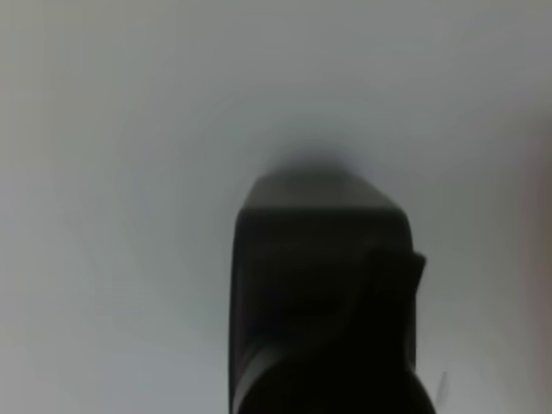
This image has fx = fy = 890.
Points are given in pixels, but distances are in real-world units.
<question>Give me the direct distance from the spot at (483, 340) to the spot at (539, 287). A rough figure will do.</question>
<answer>2 cm</answer>
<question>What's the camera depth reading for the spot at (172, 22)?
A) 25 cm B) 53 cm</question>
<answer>A) 25 cm</answer>
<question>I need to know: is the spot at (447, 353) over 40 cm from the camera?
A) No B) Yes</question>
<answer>A) No</answer>
